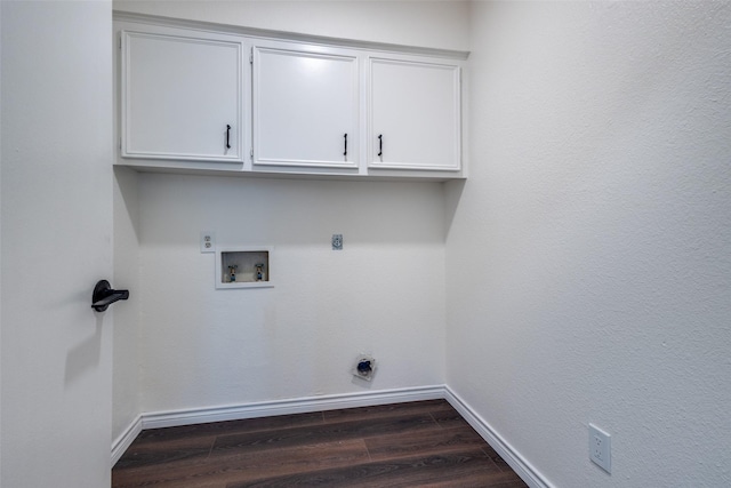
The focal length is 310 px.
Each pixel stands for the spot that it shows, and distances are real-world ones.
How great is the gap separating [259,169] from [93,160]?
0.91 meters

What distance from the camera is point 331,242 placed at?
6.64ft

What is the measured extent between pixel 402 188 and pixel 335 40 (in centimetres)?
93

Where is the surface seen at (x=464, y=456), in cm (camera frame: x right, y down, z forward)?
(50, 108, 158)

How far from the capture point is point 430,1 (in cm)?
181

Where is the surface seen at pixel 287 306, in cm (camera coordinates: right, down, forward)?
(-50, 40, 197)

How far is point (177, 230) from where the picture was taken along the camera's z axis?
183 cm

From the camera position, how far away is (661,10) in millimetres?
878

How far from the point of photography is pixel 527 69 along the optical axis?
4.58 ft

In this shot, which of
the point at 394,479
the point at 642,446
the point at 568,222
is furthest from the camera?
the point at 394,479

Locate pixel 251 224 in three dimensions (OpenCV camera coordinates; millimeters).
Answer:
(-699, -119, 1917)

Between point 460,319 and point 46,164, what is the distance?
1935 millimetres

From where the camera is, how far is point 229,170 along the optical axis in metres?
1.67

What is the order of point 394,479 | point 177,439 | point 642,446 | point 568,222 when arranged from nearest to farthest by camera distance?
point 642,446
point 568,222
point 394,479
point 177,439

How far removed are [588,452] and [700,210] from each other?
88cm

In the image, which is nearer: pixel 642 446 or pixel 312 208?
pixel 642 446

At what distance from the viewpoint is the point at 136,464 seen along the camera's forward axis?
1530 mm

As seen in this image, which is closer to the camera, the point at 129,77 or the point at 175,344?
the point at 129,77

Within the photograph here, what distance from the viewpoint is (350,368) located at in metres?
2.06

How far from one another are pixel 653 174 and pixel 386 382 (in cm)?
179

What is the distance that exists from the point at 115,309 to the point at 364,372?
145 cm

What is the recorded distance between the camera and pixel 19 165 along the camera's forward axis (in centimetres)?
56
